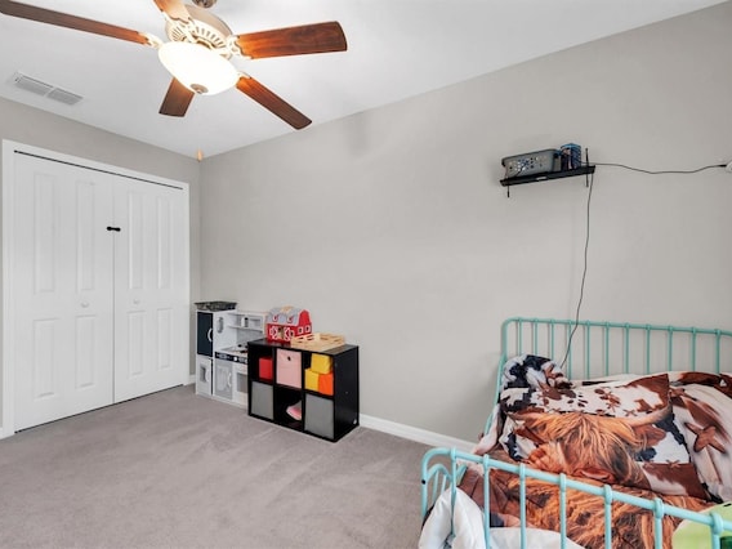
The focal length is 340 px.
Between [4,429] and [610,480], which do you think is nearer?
[610,480]

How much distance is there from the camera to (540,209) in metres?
2.02

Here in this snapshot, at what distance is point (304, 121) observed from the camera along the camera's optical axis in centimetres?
196

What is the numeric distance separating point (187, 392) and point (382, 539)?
276 cm

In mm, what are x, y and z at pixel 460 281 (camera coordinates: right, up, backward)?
(648, -48, -2296)

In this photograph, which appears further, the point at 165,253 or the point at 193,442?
the point at 165,253

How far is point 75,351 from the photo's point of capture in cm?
304

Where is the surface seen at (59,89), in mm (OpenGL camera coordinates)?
(-2145, 1302, -2536)

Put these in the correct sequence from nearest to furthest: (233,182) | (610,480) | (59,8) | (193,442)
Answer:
(610,480)
(59,8)
(193,442)
(233,182)

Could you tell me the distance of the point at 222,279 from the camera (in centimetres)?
379

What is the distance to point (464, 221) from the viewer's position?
7.50 ft

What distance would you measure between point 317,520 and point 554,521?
44.8 inches

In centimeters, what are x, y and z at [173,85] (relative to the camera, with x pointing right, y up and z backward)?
(-94, 93, -174)

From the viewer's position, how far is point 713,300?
1.58 meters

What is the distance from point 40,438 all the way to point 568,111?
13.7ft

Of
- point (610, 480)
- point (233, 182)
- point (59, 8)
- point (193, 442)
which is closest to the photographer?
point (610, 480)

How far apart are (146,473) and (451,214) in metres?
2.51

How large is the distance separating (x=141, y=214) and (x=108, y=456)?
217 cm

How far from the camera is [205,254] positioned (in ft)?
12.9

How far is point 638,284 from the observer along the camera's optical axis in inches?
68.7

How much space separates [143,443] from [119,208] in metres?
2.10

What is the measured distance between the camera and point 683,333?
1643mm

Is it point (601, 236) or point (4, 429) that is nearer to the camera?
point (601, 236)
